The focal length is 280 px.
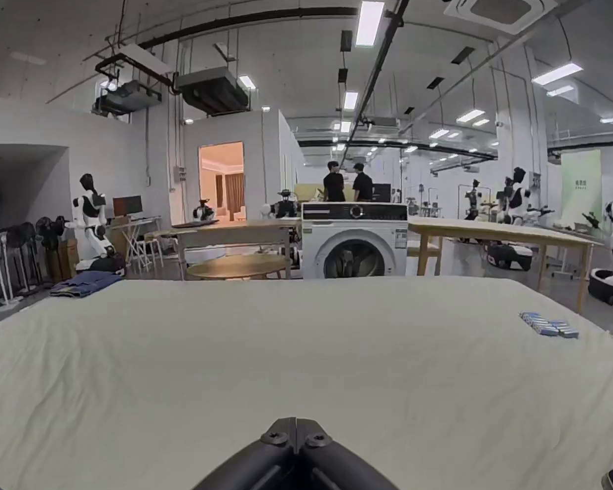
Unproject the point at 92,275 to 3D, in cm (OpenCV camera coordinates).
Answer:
(-94.8, 9.0, 100.3)

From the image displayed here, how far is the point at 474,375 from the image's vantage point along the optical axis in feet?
1.263

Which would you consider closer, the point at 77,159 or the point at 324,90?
the point at 77,159

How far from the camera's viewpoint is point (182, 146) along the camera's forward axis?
6132mm

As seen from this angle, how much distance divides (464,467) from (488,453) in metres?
0.042

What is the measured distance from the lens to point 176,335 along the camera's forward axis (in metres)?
0.558

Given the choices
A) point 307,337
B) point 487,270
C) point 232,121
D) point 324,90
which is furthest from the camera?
point 324,90

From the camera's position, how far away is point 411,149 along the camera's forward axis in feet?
25.458

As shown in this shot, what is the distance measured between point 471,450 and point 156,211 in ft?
21.612

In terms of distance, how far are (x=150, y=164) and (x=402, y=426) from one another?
6728mm

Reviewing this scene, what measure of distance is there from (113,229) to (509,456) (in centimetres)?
516.8

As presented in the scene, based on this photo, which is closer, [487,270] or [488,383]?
[488,383]

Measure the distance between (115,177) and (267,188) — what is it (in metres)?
3.344

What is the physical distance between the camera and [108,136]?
4636 millimetres

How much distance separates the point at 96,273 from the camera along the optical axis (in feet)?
3.407

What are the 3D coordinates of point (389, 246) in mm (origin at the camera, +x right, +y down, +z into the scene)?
(452, -1, 1504)

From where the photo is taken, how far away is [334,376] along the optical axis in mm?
414

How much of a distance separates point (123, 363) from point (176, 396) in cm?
17.4

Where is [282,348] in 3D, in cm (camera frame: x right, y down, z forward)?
(-4.6, 19.7, 51.0)

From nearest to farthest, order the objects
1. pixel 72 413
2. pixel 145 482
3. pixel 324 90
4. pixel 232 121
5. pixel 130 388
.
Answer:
pixel 145 482, pixel 72 413, pixel 130 388, pixel 232 121, pixel 324 90

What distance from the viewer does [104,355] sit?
44.9cm

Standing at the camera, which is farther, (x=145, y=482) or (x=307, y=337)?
(x=307, y=337)

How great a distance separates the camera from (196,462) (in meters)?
0.230
